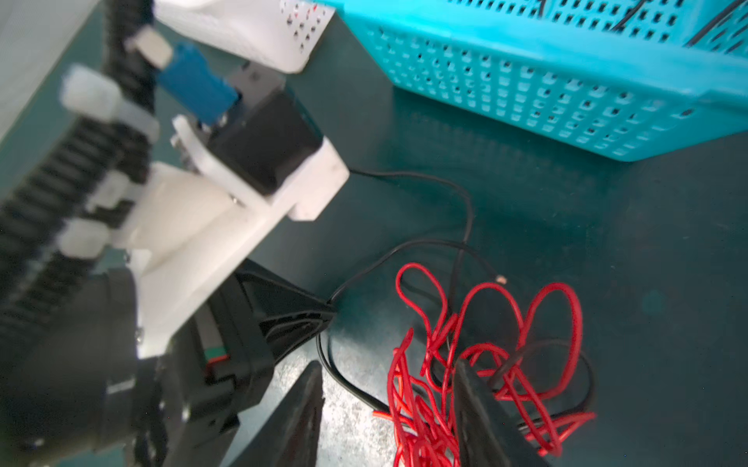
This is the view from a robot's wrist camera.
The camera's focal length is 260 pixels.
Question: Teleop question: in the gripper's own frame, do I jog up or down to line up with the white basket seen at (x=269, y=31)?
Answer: To aim directly at the white basket seen at (x=269, y=31), the end effector must shift, in its own frame, up.

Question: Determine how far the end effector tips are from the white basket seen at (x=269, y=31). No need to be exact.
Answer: 239 mm, roughly.

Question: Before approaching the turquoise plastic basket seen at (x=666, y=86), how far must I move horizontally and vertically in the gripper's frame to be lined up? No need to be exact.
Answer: Go 89 mm to the right and 87 mm up.

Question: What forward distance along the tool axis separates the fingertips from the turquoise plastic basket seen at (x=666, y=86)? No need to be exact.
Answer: Estimated 29 mm.

